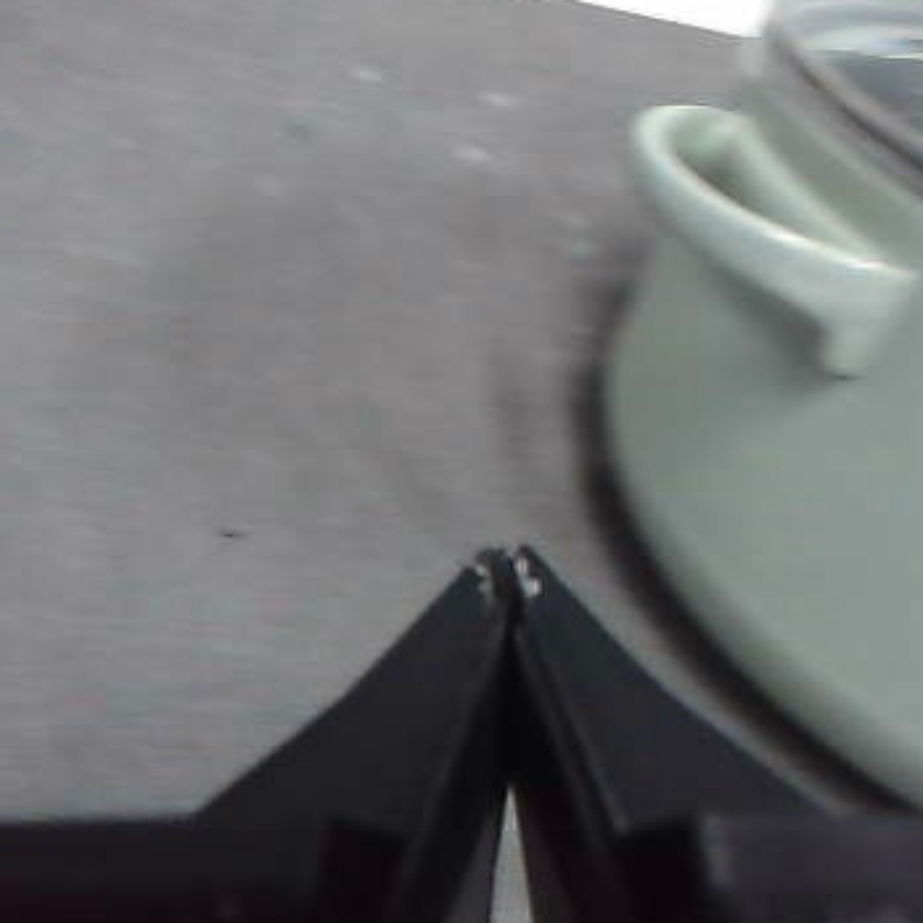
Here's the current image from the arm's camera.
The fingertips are 4.9 inches off the table.
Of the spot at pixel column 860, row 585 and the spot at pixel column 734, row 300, the spot at pixel column 860, row 585 is lower.
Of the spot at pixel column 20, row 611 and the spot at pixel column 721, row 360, the spot at pixel column 20, row 611 is lower.
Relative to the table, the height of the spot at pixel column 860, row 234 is 4.9 inches.
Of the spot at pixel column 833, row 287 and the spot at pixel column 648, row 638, the spot at pixel column 833, row 287 is higher.
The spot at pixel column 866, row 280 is 4.8 inches above the table.
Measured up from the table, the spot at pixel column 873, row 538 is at 2.8 inches.
